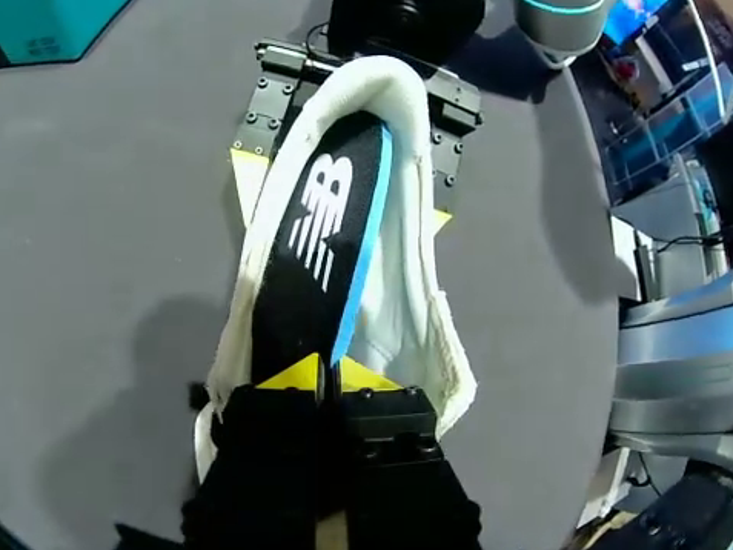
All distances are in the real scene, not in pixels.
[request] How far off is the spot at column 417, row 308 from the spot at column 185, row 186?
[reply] 17 cm
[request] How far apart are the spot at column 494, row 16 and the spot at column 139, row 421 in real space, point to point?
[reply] 61 cm
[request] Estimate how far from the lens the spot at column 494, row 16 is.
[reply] 34 cm
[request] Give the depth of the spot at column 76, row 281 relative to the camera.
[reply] 15 cm
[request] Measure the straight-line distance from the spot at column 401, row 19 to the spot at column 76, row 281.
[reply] 24 cm
